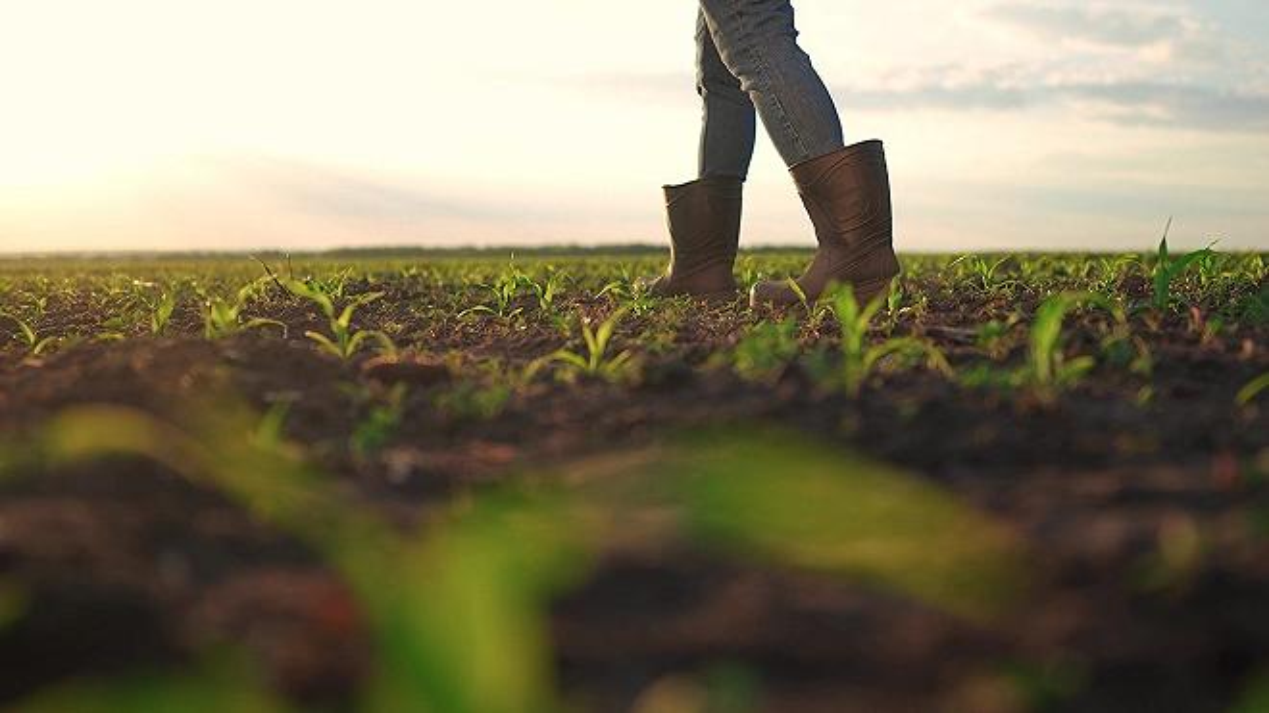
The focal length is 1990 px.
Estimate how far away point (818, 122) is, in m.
3.656
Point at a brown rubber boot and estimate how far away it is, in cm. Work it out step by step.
Location: (843, 225)
Edges: (814, 302), (868, 141)
Size in pixels = sqrt((868 - 814)^2 + (302 - 141)^2) = 170 px
Real size: about 32.0 cm
Distance = focal length * real size / size in pixels = 1990 * 32.0 / 170 = 374.6 cm
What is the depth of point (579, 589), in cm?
199.3
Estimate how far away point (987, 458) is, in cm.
231.4
